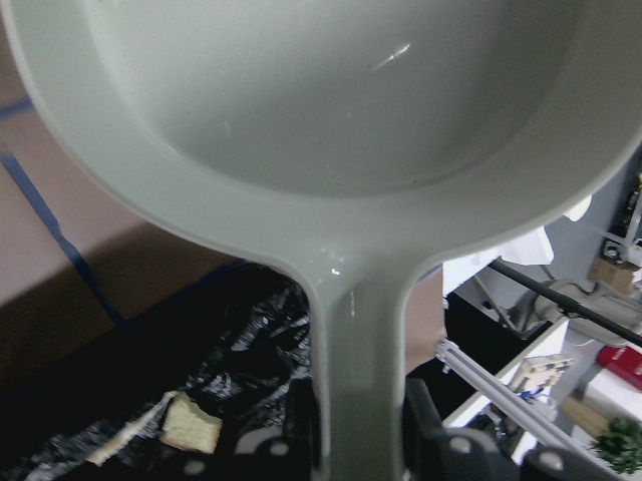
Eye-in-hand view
1. Pick the farther one: the point at (299,371) or the point at (5,419).
Options: the point at (5,419) | the point at (299,371)
the point at (299,371)
2. Which is the more faraway one, the point at (108,427) or the point at (575,117)?
Options: the point at (108,427) | the point at (575,117)
the point at (108,427)
3. Give an estimate of the distance between the point at (5,419) and the point at (575,117).
Options: 20 inches | 9 inches
20 inches
